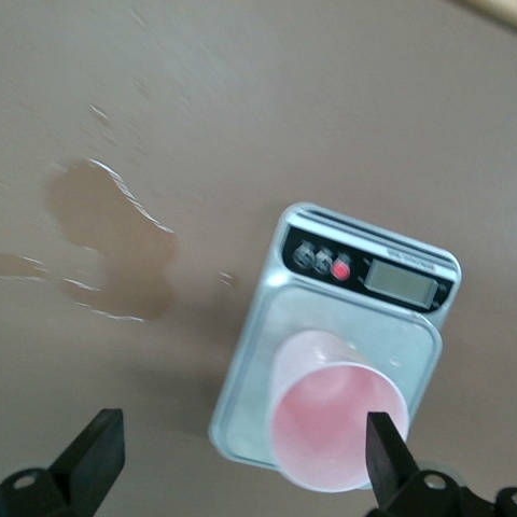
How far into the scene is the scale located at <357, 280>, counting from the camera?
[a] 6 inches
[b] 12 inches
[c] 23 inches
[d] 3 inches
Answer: b
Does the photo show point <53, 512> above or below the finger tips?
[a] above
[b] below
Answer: b
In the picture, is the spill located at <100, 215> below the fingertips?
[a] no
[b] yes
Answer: a
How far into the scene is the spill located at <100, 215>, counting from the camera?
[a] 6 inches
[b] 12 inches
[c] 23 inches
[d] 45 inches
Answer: b
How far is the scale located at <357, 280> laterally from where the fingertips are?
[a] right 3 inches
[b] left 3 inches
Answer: a
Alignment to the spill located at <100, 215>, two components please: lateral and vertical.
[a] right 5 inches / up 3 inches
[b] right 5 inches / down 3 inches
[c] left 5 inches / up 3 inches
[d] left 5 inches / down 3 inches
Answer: c
